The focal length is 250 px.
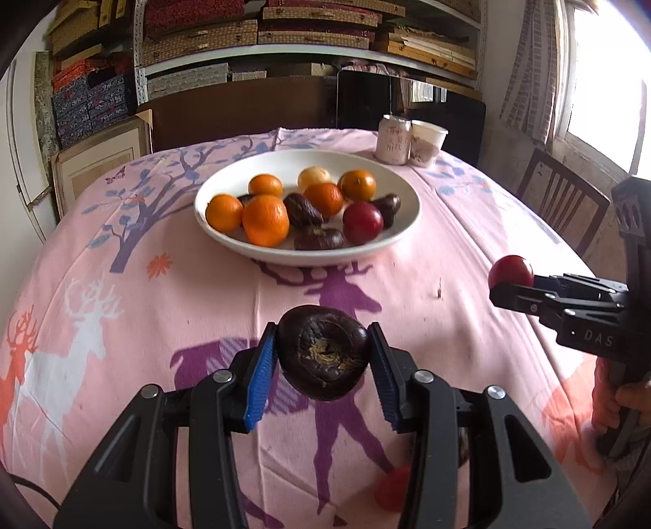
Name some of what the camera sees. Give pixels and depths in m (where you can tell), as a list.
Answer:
- wooden chair [563,200]
- white bowl [402,227]
- dark wrinkled purple fruit [323,352]: 0.100 m

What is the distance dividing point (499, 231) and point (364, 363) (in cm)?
30.8

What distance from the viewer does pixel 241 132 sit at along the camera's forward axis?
976 mm

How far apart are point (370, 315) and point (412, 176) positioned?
0.305 m

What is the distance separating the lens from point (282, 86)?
89.6 centimetres

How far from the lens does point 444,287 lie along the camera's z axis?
215 mm

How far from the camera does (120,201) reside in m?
0.310

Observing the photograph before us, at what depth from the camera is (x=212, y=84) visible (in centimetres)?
83.1

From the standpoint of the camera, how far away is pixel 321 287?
20.7 centimetres

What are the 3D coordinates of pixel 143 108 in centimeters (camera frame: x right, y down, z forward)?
(-80.8, -72.2, 74.0)

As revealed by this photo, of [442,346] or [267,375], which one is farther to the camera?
[442,346]

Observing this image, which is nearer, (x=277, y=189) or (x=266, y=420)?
(x=266, y=420)

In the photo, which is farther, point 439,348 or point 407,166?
point 407,166

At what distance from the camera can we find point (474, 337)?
0.572ft

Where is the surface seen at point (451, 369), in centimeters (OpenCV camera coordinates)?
(9.5, 7.4, 15.5)

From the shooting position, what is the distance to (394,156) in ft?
1.378

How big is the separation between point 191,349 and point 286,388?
0.075 metres
